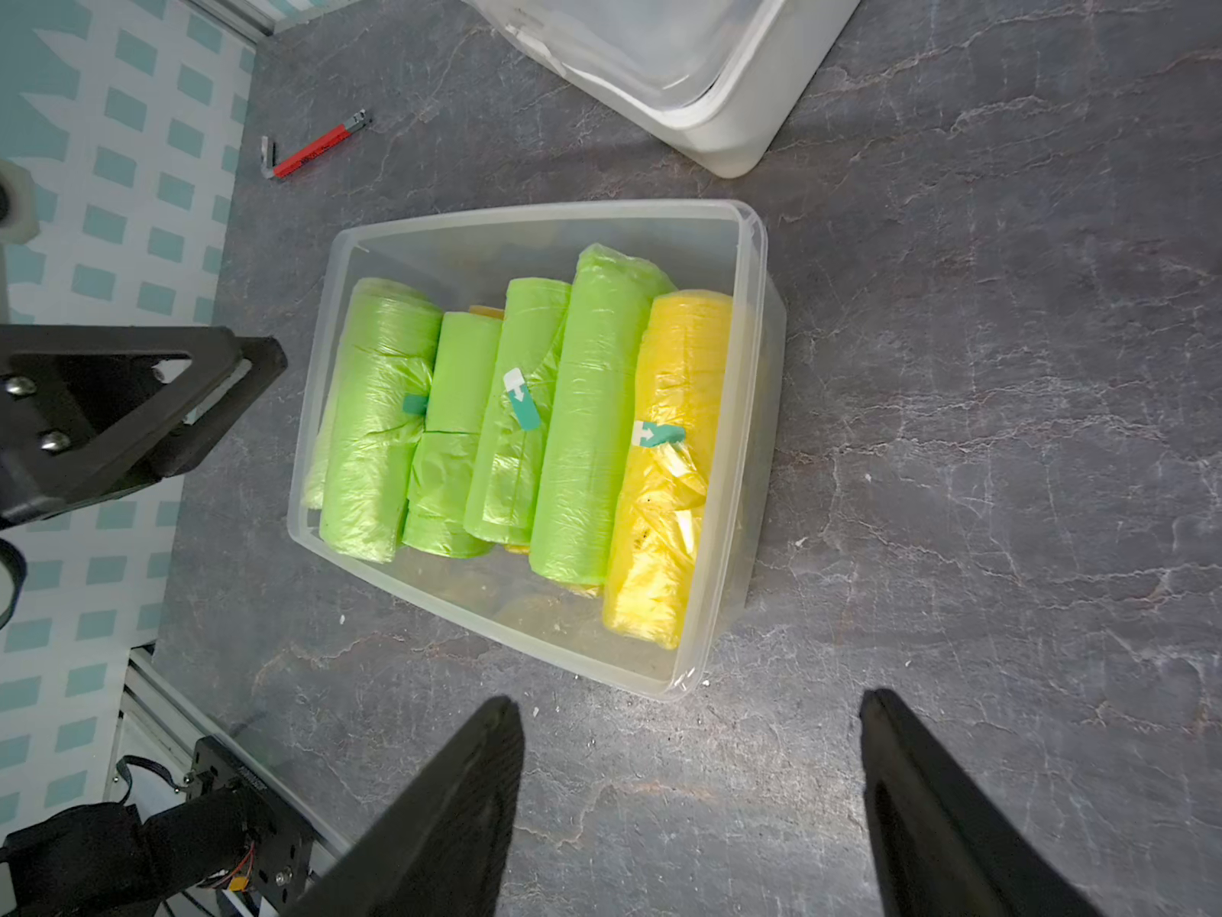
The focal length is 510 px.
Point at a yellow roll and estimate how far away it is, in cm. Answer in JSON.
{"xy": [683, 345], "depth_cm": 21.4}
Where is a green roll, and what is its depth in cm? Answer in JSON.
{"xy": [617, 281], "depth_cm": 23.6}
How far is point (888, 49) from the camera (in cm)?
28.0
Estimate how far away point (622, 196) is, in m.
0.353
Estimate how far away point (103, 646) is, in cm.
60.4
